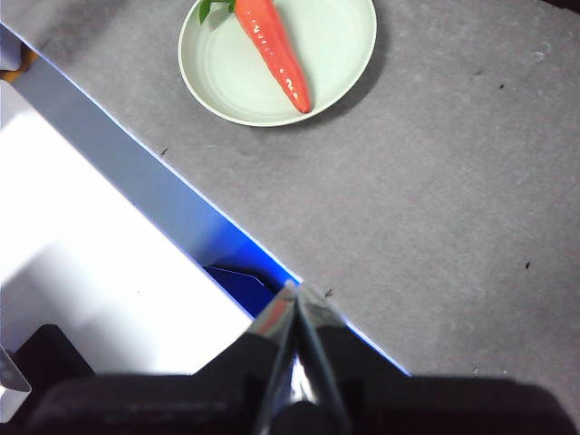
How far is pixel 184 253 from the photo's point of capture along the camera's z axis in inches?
15.00

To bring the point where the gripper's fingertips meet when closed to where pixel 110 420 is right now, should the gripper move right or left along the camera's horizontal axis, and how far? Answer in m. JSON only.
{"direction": "left", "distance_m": 0.024}

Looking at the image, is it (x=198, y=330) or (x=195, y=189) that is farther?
(x=195, y=189)

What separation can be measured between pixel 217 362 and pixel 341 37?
0.400m

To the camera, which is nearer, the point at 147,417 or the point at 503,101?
the point at 147,417

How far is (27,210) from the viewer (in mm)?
418

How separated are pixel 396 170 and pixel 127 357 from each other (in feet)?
0.957

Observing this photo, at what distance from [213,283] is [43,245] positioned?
0.590 feet

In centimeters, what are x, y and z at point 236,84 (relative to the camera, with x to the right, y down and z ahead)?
(-6.3, -13.7, 42.5)

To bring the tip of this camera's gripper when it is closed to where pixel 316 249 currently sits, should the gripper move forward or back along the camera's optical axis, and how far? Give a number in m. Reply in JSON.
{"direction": "forward", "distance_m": 0.231}

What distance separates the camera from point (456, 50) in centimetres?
39.5

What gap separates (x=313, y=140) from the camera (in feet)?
1.295

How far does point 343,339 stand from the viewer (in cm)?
9.4

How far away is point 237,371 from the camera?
3.11 inches

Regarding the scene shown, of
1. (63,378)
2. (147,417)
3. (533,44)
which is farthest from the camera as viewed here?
(533,44)

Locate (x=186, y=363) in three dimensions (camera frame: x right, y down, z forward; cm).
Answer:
(-9.5, 12.7, 35.2)

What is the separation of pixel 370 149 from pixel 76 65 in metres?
0.346

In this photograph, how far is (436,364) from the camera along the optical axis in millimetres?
324

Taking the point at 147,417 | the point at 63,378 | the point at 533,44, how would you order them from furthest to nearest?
the point at 533,44, the point at 63,378, the point at 147,417

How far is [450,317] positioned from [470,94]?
204mm

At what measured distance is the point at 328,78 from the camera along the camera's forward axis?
1.338 ft

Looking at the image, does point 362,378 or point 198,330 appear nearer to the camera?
point 362,378

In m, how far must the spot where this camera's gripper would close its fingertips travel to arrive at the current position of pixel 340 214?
0.241

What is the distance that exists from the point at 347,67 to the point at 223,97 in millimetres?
130

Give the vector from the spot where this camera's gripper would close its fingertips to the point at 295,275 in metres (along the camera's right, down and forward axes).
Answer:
(-0.001, 0.027, 0.228)

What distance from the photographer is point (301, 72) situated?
399mm

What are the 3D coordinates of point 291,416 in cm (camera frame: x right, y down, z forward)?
(-0.1, 3.3, 6.8)
